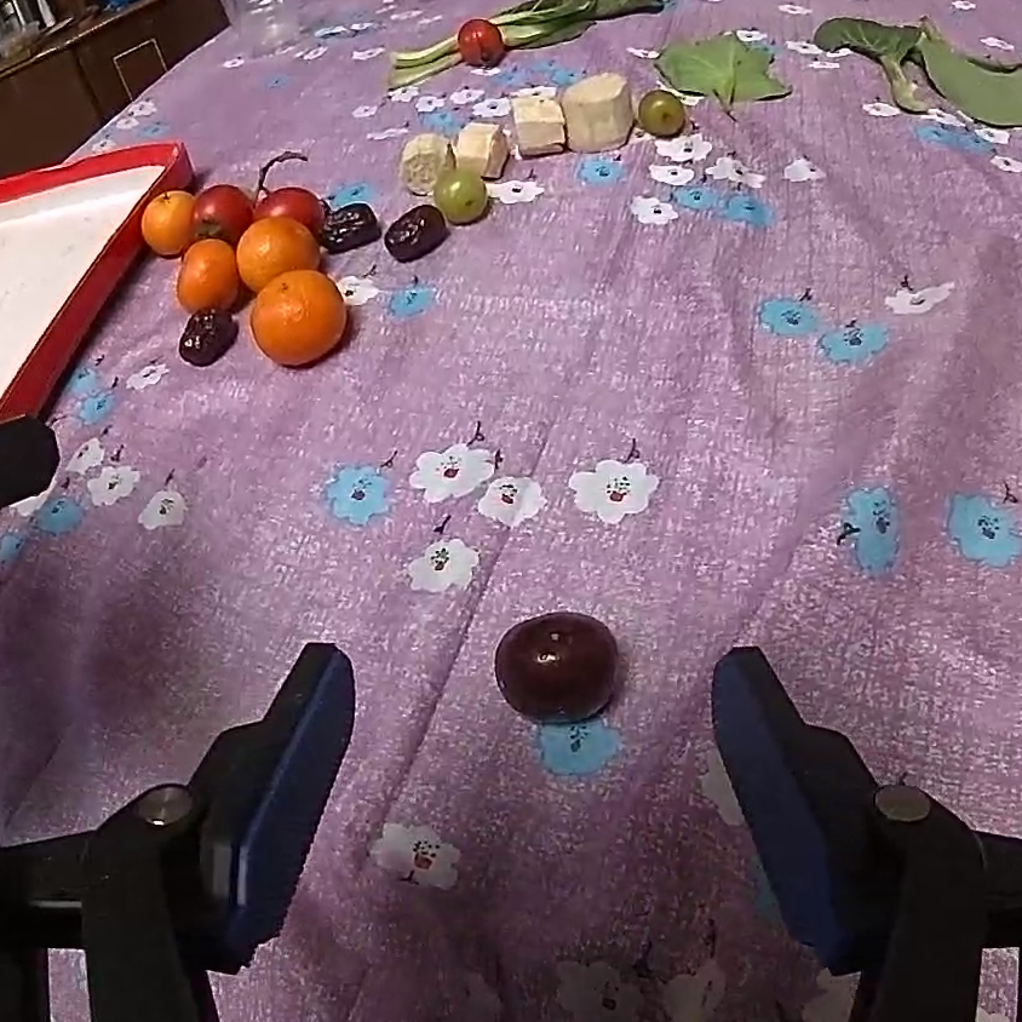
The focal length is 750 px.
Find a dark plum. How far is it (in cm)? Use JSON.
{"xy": [557, 666], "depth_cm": 16.1}
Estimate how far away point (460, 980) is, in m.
0.129
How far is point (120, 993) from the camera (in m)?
0.042
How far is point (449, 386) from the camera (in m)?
0.252
